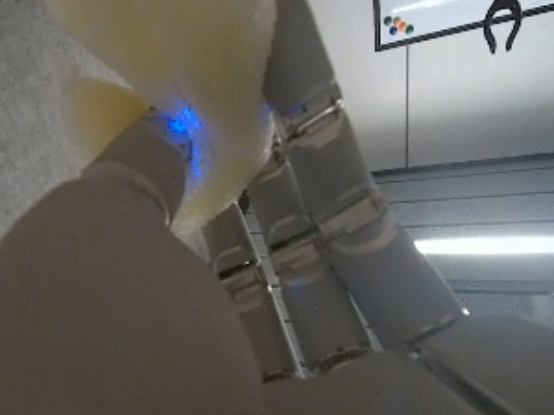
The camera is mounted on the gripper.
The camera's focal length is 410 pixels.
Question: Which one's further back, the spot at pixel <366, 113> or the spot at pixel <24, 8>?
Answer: The spot at pixel <366, 113>

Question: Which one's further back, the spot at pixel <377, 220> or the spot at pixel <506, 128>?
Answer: The spot at pixel <506, 128>

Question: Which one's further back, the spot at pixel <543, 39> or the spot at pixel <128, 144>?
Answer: The spot at pixel <543, 39>

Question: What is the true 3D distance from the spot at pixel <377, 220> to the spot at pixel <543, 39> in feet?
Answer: Roughly 7.5 ft

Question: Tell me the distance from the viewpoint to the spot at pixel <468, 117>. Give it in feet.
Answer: Roughly 7.5 ft

